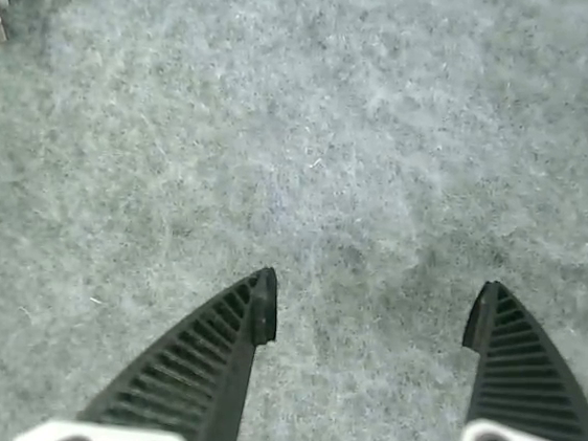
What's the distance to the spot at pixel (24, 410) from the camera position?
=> About 6.6 in
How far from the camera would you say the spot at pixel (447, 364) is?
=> About 6.5 in
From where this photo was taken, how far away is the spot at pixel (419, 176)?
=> About 6.9 in
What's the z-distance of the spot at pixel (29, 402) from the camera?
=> About 6.6 in
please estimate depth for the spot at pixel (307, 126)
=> About 7.0 in
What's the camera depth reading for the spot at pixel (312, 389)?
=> About 6.5 in
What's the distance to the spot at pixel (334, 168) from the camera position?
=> About 6.9 in
